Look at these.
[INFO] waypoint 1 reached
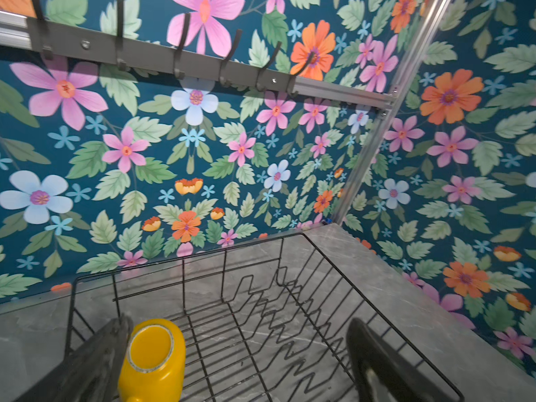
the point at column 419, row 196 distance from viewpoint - 719 millimeters
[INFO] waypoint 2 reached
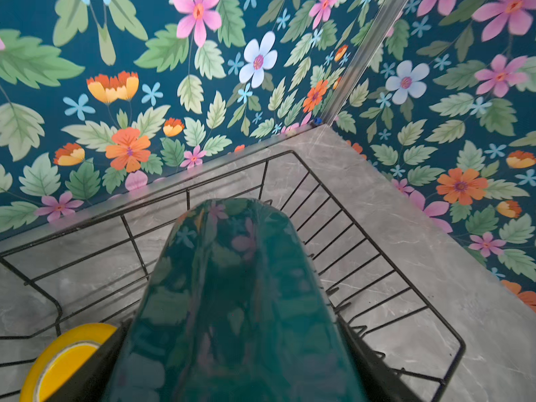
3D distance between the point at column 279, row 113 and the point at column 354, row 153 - 242 millimeters
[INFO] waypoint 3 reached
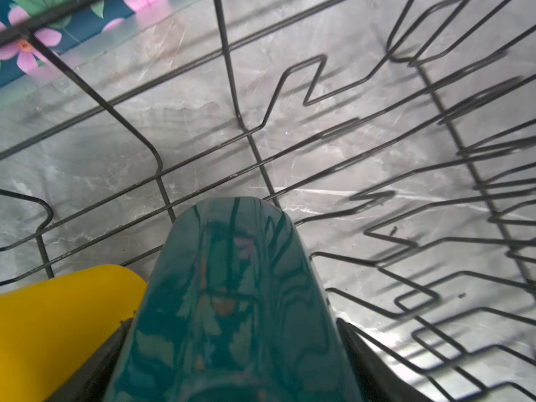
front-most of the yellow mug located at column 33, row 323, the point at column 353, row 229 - The yellow mug located at column 33, row 323
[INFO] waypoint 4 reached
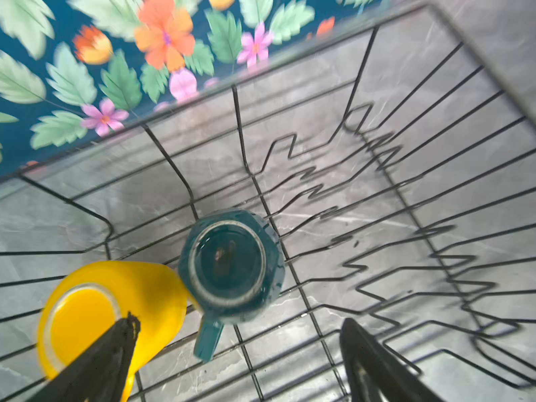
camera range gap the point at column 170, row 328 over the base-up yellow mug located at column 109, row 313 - 50 millimeters
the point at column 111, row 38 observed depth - 230 millimeters
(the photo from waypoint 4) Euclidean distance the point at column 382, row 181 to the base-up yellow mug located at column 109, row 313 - 313 millimeters
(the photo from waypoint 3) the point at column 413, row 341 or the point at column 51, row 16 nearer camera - The point at column 51, row 16
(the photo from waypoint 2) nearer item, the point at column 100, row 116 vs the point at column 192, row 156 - The point at column 100, row 116
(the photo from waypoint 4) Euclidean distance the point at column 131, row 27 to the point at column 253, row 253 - 273 millimeters
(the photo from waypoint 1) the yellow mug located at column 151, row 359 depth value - 237 millimeters
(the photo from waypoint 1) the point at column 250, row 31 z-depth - 393 millimeters
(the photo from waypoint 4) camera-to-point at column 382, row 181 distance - 307 millimeters
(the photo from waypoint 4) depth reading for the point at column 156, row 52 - 269 millimeters
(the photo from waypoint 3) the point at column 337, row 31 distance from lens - 216 millimeters
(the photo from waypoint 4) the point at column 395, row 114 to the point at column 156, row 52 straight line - 327 millimeters
